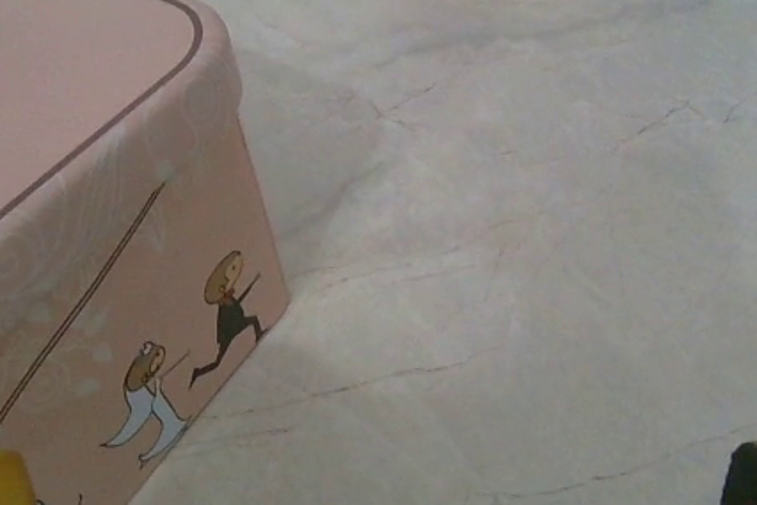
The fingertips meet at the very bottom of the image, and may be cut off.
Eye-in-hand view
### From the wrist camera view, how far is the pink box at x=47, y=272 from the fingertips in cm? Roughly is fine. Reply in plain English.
Distance from the fingertips to the pink box at x=47, y=272: 6 cm.

